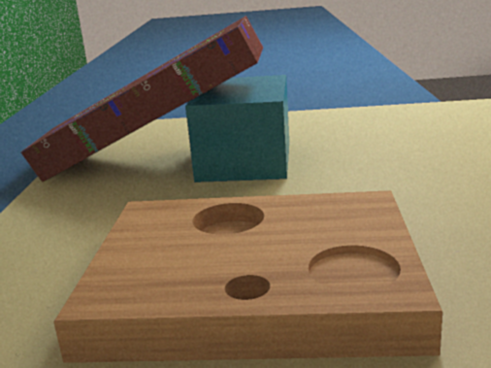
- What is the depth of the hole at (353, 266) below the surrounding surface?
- 0.4 centimeters
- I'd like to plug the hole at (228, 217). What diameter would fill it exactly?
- 4.2 centimeters
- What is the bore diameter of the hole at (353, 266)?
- 4.3 centimeters
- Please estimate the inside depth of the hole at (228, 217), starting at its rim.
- 1.2 centimeters
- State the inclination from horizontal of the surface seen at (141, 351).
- 90°
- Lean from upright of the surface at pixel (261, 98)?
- 89°
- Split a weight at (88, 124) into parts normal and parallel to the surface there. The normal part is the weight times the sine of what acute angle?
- 0°
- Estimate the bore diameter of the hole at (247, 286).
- 2.1 centimeters
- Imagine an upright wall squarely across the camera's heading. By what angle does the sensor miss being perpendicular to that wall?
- 68°
